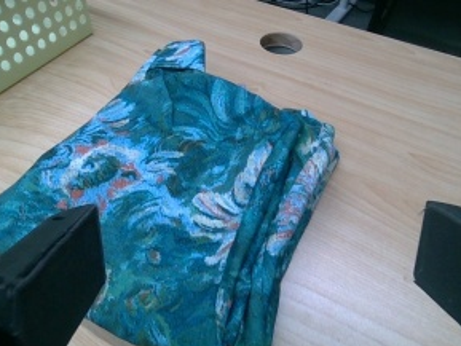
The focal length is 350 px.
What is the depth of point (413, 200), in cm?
27.2
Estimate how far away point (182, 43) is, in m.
0.319
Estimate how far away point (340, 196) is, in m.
0.271
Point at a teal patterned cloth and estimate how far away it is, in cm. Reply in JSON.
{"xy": [200, 165], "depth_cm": 26.2}
